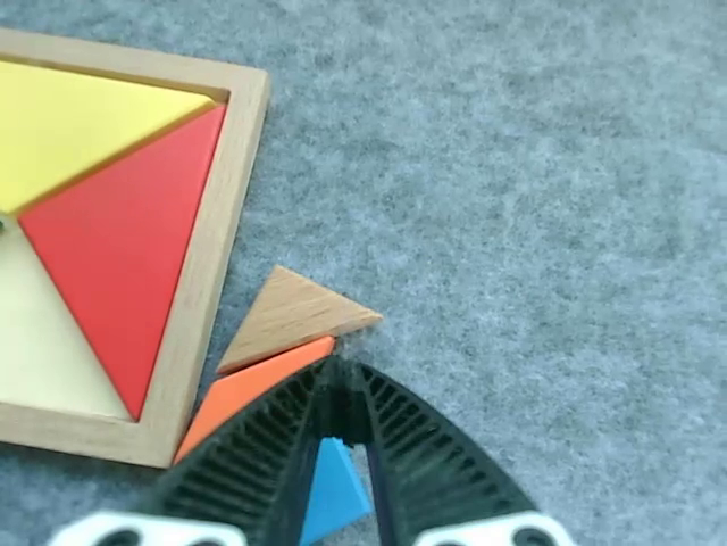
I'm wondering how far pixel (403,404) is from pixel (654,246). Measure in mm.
105mm
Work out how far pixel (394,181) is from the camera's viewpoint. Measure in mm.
164mm
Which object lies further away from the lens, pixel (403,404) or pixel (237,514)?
Pixel (403,404)
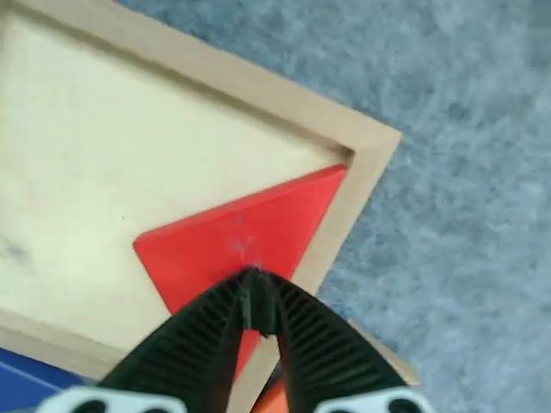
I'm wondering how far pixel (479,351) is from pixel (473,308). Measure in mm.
19mm
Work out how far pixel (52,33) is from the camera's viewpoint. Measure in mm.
105mm
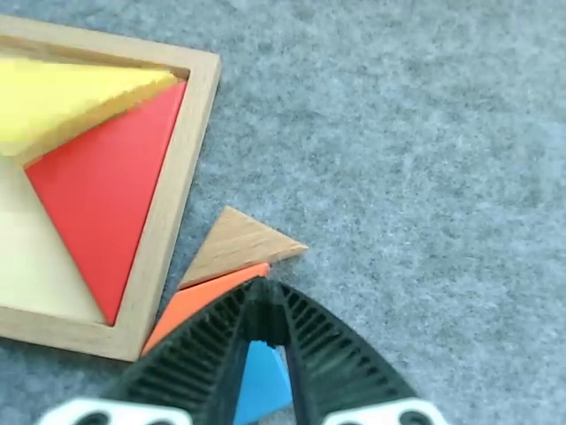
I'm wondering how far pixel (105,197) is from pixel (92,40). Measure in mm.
68mm
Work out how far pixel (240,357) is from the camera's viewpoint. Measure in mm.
104mm
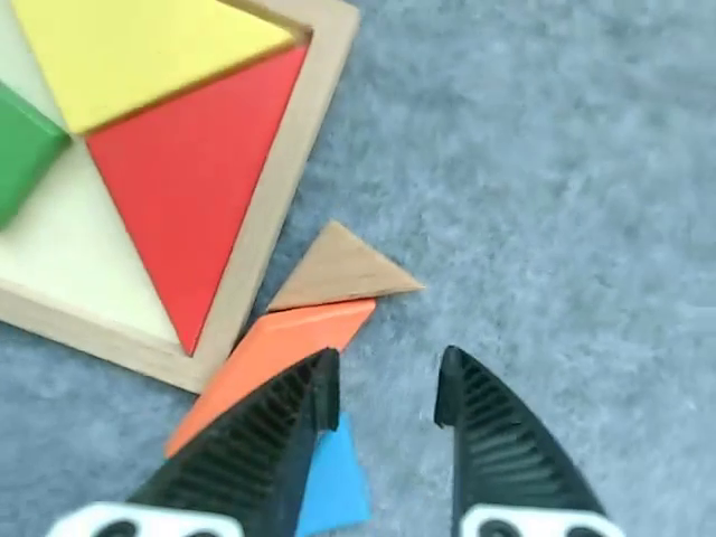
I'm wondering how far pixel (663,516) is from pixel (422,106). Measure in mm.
157mm
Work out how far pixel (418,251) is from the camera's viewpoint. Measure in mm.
157mm
